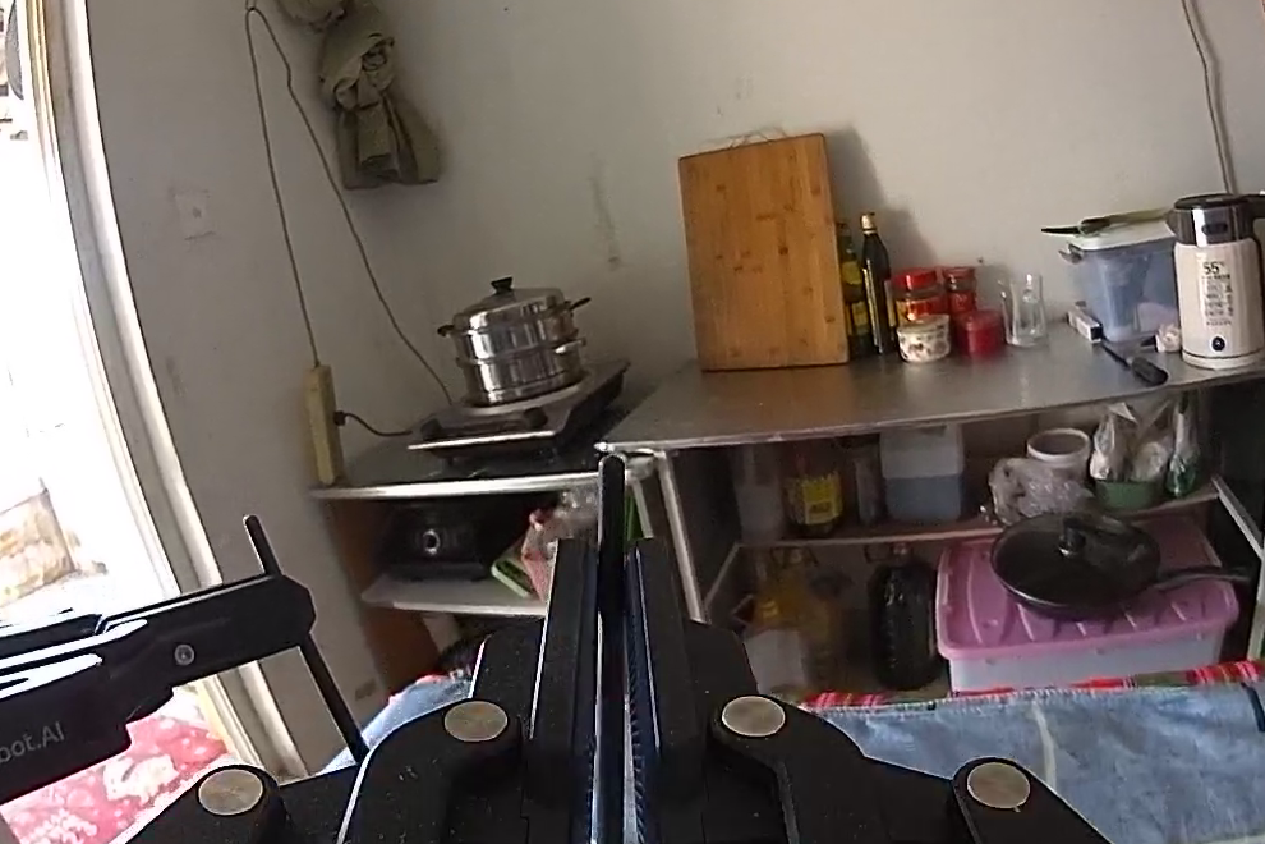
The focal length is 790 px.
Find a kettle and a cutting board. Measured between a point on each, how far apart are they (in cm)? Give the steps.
Kettle: pixel (1220, 284), depth: about 83.8 cm
Cutting board: pixel (759, 202), depth: about 147.7 cm
Difference in the image plane: about 59.0 cm
Depth difference = 147.7 - 83.8 = 63.9 cm
Total distance = sqrt(difference in the image plane^2 + depth difference^2) = sqrt(59.0^2 + 63.9^2) = 87.0 cm
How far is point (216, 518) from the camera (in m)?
1.300
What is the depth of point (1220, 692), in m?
0.370
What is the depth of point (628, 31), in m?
1.535
